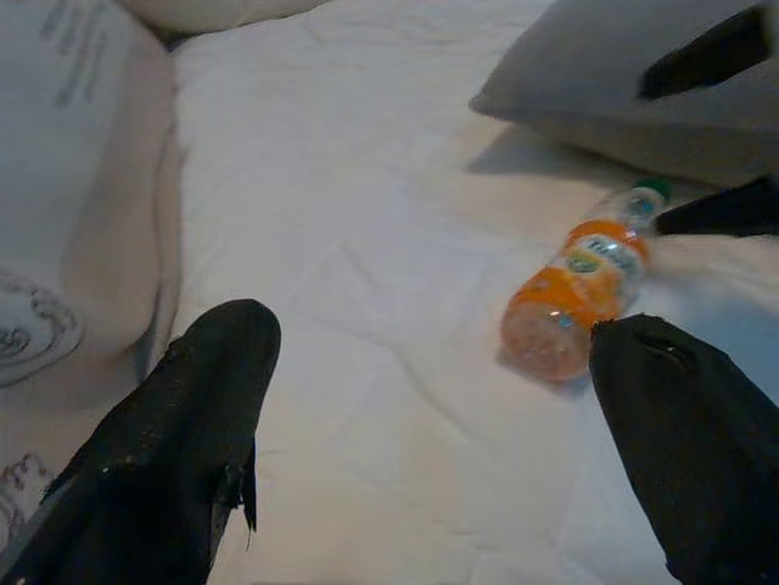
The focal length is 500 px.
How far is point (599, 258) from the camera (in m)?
0.285
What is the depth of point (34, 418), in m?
0.238
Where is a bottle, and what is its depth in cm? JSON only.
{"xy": [588, 285], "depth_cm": 27.0}
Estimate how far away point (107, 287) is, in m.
0.358
